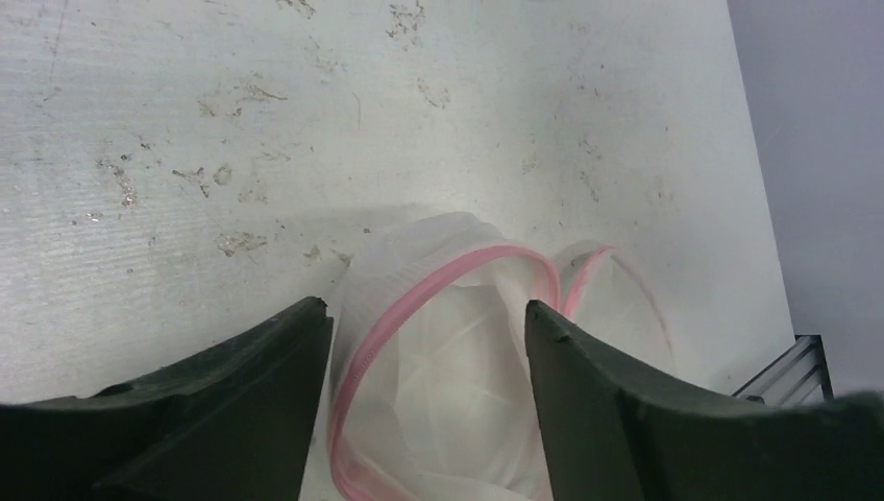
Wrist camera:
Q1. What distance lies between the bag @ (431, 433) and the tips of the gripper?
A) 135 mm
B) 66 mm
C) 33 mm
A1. A

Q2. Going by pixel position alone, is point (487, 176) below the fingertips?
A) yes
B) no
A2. B

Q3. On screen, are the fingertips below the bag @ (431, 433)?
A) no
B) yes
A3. A

